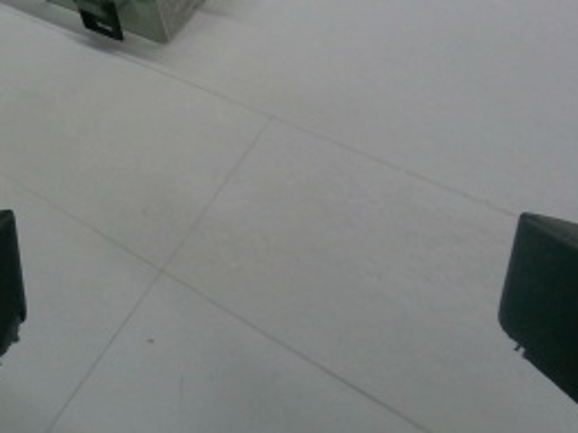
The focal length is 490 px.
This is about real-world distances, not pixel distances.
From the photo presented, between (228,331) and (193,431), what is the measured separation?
0.04 metres

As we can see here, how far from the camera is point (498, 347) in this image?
0.19 metres

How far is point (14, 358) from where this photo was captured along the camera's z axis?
185mm

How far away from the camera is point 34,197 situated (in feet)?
0.72

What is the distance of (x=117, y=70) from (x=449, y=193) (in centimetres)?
18.1

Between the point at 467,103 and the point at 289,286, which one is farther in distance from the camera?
the point at 467,103

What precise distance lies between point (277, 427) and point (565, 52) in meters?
0.22

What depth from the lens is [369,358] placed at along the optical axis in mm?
188

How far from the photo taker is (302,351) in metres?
0.19

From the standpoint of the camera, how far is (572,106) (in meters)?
0.24

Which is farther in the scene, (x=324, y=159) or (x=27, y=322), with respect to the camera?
(x=324, y=159)

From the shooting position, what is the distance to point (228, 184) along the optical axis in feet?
0.73

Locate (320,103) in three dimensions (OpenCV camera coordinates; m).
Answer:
(0.014, -0.056, 0.243)

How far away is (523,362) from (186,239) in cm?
13.6

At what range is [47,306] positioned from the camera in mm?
195

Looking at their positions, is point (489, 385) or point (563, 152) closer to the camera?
point (489, 385)

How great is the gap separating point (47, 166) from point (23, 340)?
8.7cm

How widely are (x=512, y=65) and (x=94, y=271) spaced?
0.22m

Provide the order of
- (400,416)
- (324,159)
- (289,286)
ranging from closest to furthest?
(400,416) → (289,286) → (324,159)

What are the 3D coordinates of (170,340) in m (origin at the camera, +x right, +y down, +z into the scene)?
(-0.047, 0.049, 0.190)

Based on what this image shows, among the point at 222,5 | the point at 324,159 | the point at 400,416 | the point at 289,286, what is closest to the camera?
the point at 400,416

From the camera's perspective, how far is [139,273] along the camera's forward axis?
7.97 inches

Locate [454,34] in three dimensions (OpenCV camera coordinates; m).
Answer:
(0.083, -0.094, 0.261)
